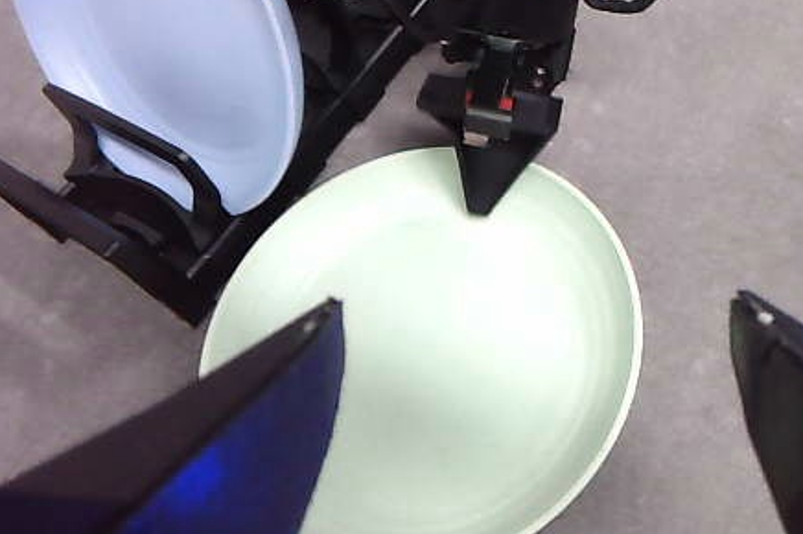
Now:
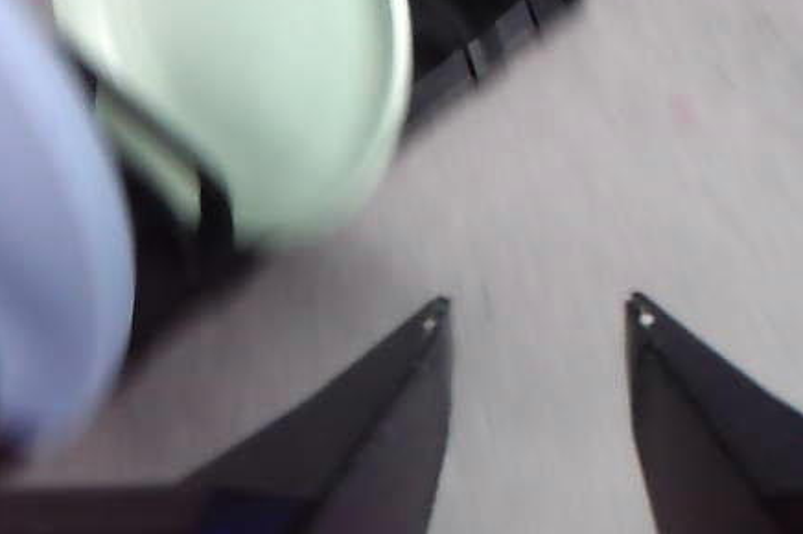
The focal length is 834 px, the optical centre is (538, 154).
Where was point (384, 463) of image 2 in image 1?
on the gripper
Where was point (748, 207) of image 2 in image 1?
out of view
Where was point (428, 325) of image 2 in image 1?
on the gripper
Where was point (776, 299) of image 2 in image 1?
[802, 2]
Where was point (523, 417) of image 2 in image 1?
[615, 132]
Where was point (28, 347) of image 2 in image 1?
[234, 157]
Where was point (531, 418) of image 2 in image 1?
[621, 132]
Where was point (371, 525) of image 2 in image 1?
on the gripper
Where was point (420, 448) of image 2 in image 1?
on the gripper
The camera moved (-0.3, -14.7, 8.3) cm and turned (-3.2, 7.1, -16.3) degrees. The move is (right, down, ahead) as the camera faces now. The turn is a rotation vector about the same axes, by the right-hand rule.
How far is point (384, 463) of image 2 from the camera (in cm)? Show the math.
Match in image 1: it moves with the camera, so can't triangulate
Depth: about 9.4 cm
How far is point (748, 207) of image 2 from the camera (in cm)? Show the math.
Match in image 1: out of view, so can't triangulate
Depth: about 43.3 cm
